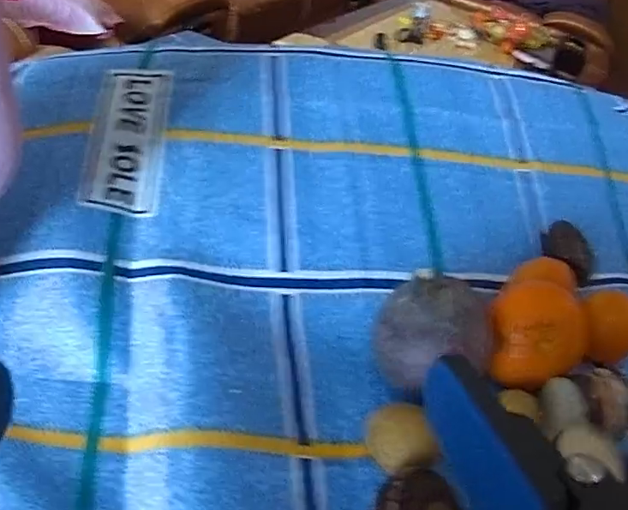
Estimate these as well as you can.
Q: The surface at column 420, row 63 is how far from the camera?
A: Close to 0.328 m.
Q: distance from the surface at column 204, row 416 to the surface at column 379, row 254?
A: About 0.118 m, straight-line.
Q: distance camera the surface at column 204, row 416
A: The surface at column 204, row 416 sits about 0.174 m away.
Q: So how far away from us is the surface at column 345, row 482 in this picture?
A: Maybe 0.170 m.
